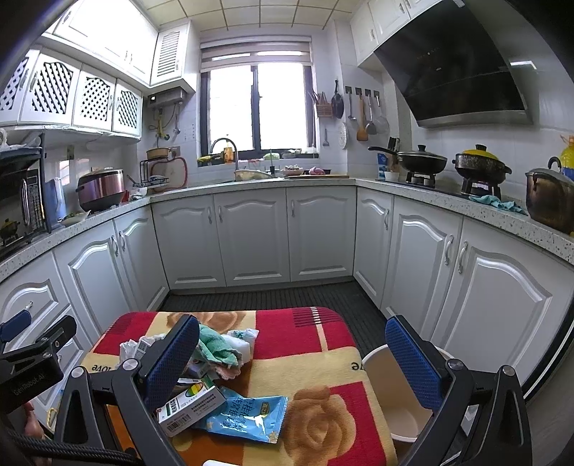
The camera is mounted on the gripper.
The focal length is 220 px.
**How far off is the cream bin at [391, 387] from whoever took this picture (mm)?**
474 mm, roughly.

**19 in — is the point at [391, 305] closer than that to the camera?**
No

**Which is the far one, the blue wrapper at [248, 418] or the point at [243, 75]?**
My answer is the point at [243, 75].

